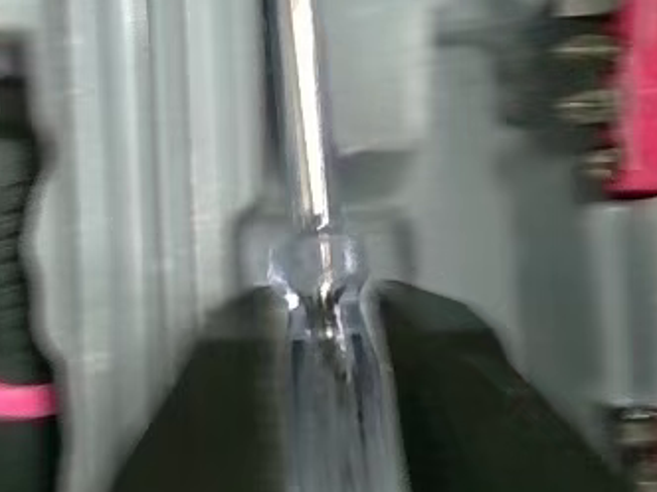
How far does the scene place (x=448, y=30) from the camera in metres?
0.11

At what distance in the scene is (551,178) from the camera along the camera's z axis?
112mm

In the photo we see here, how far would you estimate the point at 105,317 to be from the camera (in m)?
0.09

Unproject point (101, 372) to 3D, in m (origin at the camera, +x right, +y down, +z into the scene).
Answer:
(-0.028, 0.016, 0.094)

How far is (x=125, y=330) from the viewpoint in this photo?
0.10 metres

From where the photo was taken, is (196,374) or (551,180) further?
(551,180)

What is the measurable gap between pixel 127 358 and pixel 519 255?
56 mm

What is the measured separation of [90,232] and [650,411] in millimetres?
78

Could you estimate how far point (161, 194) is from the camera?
0.10m

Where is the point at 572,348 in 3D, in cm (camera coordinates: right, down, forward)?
(3.4, 1.4, 11.1)

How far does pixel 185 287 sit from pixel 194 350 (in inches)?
0.53

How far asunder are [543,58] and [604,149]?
0.01 meters

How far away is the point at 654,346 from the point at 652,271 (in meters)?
0.01

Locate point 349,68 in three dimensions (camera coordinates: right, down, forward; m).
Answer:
(0.003, -0.024, 0.103)

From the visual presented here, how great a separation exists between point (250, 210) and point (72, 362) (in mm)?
30

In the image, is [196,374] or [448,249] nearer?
[196,374]

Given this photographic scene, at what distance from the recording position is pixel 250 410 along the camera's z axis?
73 millimetres

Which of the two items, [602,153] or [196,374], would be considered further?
[602,153]

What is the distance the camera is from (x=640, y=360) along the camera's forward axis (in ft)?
0.35

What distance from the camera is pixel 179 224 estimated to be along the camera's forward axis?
0.10 metres

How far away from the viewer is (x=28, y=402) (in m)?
0.09
